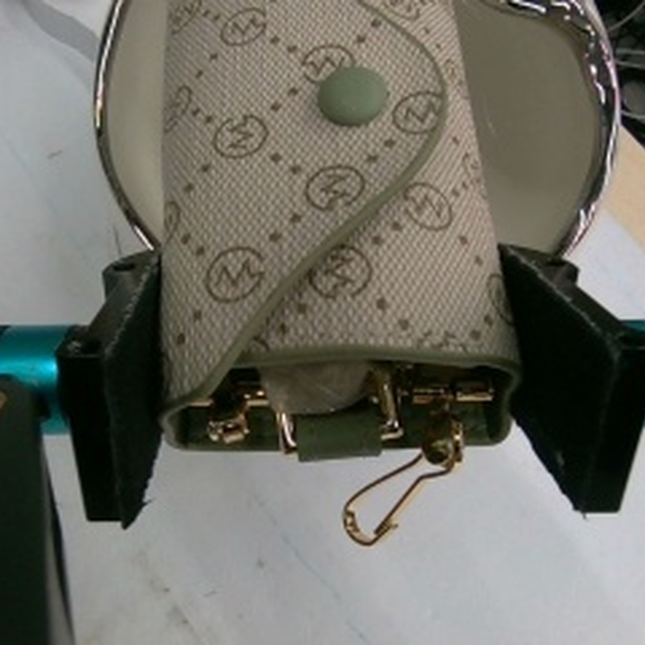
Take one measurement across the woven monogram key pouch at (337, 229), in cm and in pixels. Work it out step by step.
Actual span ~ 5.5 cm
Edges: (165, 229), (490, 229)
Apparent span = 490 - 165 = 325 px
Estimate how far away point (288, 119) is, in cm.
10.1
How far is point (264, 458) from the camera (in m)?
0.191
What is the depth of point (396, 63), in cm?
10.3
